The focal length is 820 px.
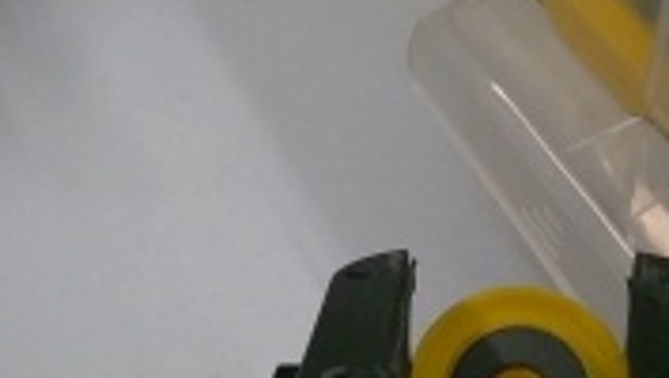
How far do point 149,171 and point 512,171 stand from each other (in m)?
0.177

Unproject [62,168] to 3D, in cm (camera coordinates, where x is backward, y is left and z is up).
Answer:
(-31.8, 9.8, 0.7)

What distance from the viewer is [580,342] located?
0.089 m

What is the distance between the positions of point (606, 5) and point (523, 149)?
0.072 m

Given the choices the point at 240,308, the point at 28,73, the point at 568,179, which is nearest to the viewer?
the point at 568,179

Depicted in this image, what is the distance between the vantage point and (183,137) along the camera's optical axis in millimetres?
316

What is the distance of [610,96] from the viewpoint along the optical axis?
265 millimetres

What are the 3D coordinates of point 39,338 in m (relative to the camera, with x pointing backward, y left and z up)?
(-0.281, 0.096, -0.050)

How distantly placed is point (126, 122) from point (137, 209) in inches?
1.59

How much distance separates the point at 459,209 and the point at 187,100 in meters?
0.116

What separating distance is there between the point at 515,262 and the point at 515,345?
0.179 m

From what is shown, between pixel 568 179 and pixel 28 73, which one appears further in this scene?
pixel 28 73

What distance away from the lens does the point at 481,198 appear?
0.280m

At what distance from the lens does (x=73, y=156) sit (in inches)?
12.61

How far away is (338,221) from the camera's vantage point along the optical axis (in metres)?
0.284

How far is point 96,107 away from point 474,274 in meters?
0.162

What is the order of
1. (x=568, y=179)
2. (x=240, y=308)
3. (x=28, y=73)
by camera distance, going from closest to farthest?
(x=568, y=179) < (x=240, y=308) < (x=28, y=73)

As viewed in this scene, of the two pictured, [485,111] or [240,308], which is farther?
[240,308]

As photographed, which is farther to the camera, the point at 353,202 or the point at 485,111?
the point at 353,202

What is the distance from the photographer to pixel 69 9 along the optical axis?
1.195 feet

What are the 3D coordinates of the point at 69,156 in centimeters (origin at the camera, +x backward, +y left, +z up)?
(-32.1, 9.6, 1.1)

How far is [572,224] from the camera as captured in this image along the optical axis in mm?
155

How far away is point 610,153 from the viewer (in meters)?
0.280
